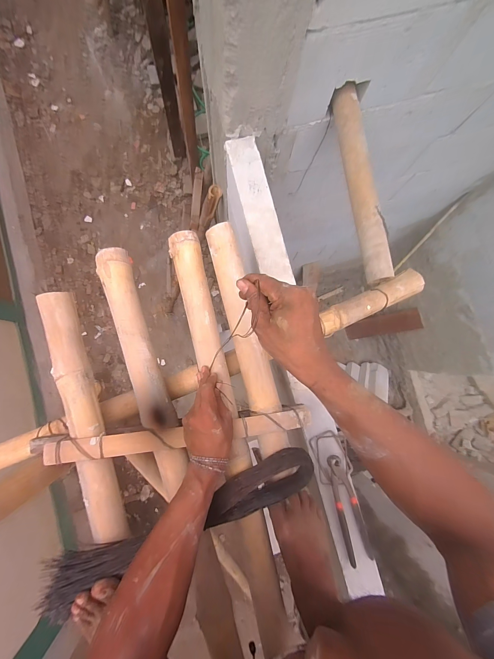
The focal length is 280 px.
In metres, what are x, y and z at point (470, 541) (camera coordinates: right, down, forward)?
(0.207, 0.196, 0.255)

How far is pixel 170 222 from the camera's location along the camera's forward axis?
8.596ft

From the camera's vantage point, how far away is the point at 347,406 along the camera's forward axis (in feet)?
0.964

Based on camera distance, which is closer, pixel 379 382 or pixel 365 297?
pixel 365 297

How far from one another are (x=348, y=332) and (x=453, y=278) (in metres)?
1.120

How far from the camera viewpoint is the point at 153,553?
1.110ft

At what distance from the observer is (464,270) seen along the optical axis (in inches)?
64.40

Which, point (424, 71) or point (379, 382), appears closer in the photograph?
point (424, 71)

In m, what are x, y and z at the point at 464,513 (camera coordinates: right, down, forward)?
(0.206, 0.174, 0.260)

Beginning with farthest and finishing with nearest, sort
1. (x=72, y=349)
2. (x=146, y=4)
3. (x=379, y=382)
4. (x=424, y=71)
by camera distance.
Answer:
(x=379, y=382) → (x=146, y=4) → (x=424, y=71) → (x=72, y=349)

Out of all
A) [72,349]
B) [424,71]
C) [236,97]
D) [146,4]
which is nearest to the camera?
[72,349]

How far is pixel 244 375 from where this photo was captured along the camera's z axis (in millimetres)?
518

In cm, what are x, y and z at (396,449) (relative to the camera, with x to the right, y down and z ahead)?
(15.8, 12.6, 28.9)

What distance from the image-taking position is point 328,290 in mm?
2699

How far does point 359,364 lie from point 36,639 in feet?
9.712

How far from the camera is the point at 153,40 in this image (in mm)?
1655

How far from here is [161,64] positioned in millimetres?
1780

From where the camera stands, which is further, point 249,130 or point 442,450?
point 249,130

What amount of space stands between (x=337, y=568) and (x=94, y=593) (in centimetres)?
46.2

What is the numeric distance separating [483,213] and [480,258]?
9.36 inches

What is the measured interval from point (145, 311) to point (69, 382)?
232.7 centimetres

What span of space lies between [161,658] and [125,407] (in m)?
0.359

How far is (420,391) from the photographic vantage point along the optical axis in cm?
233.1
